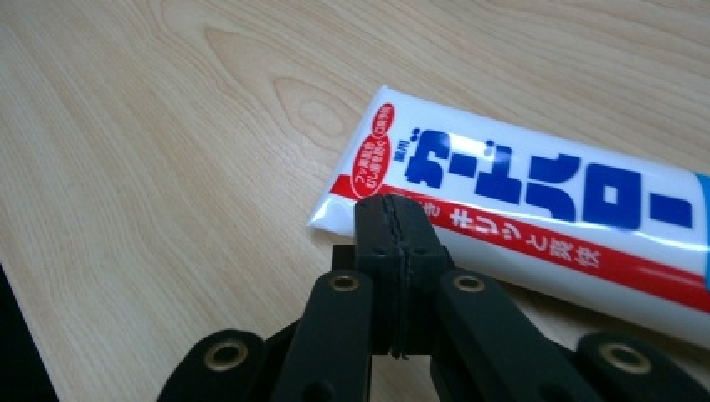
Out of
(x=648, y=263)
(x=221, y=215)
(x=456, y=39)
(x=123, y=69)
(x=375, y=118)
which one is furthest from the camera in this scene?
(x=123, y=69)

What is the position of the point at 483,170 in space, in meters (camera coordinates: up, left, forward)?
(0.009, -0.039, 0.111)

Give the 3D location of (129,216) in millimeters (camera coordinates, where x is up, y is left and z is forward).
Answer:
(-6, 88, 142)

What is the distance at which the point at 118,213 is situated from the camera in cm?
14.4

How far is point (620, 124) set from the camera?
5.12 inches

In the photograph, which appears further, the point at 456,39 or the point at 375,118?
the point at 456,39

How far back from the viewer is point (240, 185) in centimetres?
14.2

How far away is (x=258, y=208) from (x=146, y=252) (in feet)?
0.146

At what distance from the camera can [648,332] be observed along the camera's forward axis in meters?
0.085

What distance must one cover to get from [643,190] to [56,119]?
0.768 ft

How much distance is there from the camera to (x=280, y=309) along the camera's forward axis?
0.119 m

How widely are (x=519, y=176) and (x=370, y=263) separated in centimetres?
5.9

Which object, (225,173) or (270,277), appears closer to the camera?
(270,277)

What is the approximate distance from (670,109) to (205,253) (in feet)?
0.574

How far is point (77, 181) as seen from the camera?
0.153 metres

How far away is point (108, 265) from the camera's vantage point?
5.29 inches

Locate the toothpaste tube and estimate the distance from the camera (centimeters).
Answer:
[536,208], 10.2 centimeters

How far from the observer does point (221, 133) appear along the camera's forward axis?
154 millimetres
